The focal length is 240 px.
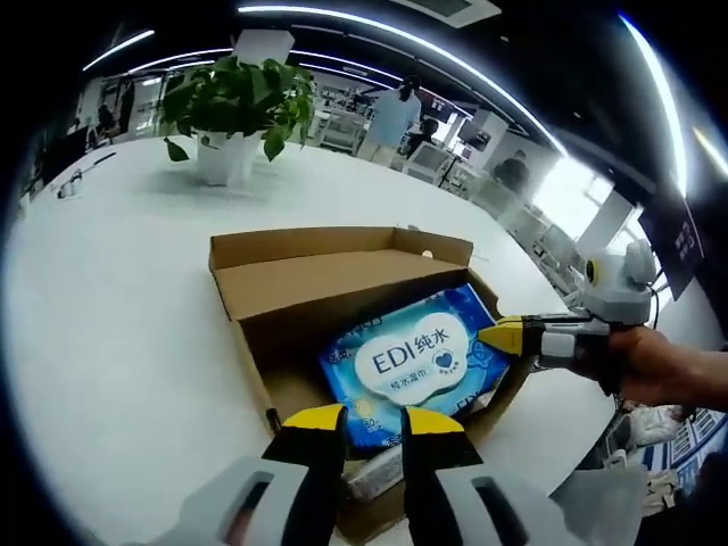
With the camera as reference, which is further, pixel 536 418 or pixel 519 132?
pixel 519 132

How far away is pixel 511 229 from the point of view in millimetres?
3877

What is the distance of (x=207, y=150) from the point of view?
321 mm

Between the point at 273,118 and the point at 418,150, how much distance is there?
2.23m

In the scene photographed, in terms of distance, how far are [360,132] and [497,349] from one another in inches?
115.68

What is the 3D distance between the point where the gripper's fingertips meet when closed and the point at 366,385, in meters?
0.07

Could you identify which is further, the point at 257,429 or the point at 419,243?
the point at 419,243

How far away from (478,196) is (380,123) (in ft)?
4.27

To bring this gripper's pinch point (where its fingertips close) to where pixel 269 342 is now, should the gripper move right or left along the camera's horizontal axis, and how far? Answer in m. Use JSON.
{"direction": "left", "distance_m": 0.080}

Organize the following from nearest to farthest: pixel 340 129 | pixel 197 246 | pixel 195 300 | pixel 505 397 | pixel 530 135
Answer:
pixel 505 397
pixel 195 300
pixel 197 246
pixel 340 129
pixel 530 135

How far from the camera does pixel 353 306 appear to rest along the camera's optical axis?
0.684ft

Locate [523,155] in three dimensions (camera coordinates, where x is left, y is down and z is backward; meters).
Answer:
(-3.299, -3.125, -3.874)

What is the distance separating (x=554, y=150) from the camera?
3241 millimetres

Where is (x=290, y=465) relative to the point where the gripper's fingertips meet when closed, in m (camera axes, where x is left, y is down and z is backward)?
(0.021, -0.002, 0.071)

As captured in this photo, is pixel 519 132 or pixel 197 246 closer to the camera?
pixel 197 246

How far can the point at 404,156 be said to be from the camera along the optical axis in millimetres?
2307

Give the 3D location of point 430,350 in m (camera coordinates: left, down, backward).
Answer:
(-0.050, 0.049, -0.209)

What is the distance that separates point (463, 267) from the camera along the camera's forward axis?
308 millimetres

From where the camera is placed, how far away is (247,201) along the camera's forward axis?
1.269 feet

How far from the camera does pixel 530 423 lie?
0.880 feet

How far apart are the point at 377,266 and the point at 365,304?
7.3 centimetres

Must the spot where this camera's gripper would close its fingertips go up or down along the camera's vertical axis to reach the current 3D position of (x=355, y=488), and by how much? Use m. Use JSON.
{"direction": "down", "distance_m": 0.090}

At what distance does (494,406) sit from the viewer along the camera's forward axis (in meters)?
0.19

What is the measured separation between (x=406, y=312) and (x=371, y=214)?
0.36 m

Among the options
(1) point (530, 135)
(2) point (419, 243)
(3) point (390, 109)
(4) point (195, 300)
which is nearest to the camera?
(4) point (195, 300)

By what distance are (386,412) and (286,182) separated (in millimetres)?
533

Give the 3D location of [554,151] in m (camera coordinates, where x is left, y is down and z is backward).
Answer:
(-3.745, -3.012, -3.248)
